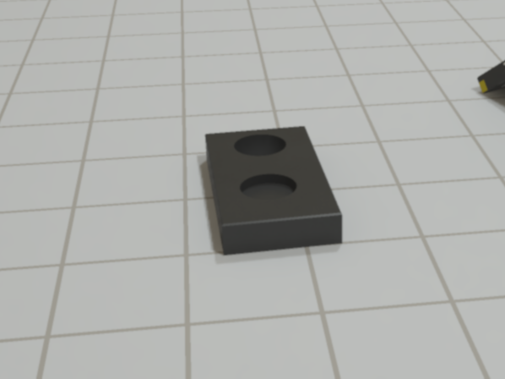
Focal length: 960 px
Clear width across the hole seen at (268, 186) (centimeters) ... 2
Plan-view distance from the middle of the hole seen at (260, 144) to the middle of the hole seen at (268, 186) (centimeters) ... 3
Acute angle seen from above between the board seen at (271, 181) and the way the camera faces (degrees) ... 5
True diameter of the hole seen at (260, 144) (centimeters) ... 2
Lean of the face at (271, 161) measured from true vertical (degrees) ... 90
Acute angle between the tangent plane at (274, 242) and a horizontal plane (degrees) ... 90
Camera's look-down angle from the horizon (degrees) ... 27
